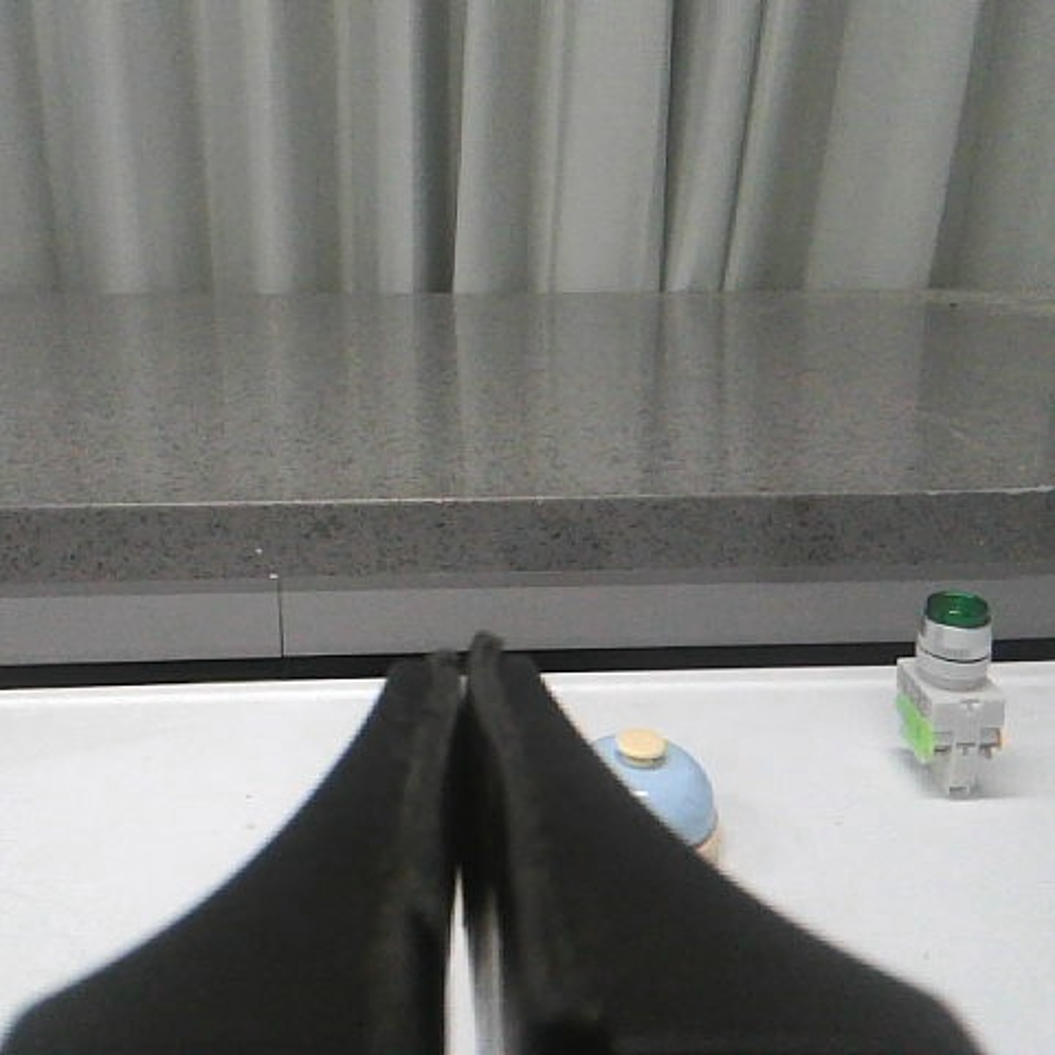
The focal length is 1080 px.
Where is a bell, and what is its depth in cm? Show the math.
Location: (667, 783)
Endpoints: (618, 733), (717, 826)
Size in the image = sqrt((717 - 618)**2 + (826 - 733)**2) = 136 px
True size ~ 5.0 cm
Distance from the camera = focal length * true size / size in the image = 1080 * 5.0 / 136 = 39.7 cm
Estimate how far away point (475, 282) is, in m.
1.104
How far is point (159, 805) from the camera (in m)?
0.443
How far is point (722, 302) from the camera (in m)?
1.043
